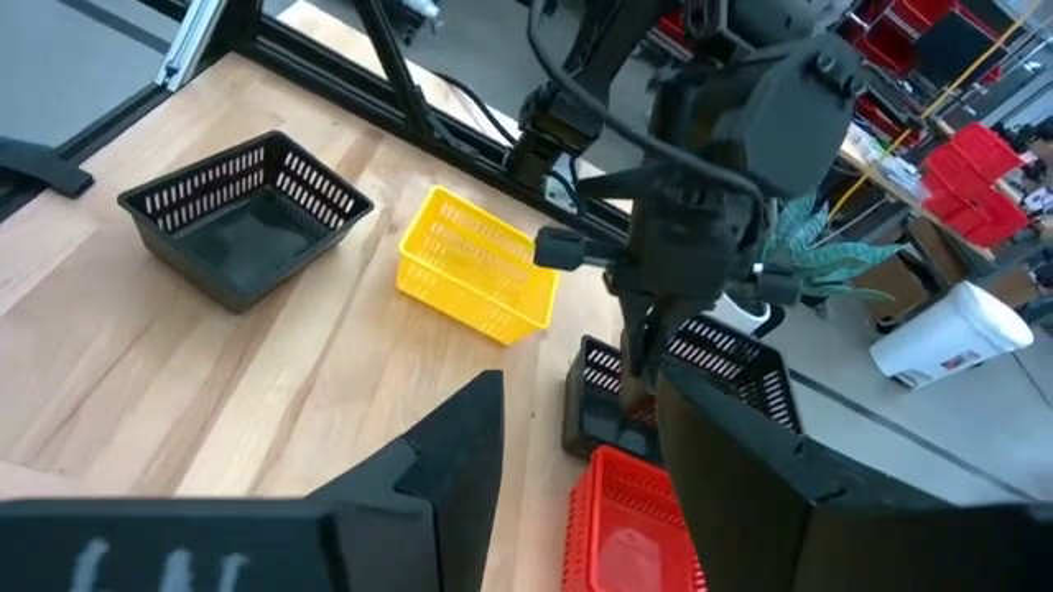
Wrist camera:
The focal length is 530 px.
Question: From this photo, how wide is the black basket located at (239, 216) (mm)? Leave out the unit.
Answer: 150

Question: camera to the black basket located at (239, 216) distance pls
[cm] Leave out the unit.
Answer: 45.8

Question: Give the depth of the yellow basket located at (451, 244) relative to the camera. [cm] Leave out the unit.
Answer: 56.0

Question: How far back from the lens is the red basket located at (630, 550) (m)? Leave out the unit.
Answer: 0.445

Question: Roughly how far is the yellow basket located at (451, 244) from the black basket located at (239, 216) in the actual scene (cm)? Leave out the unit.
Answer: 19.8

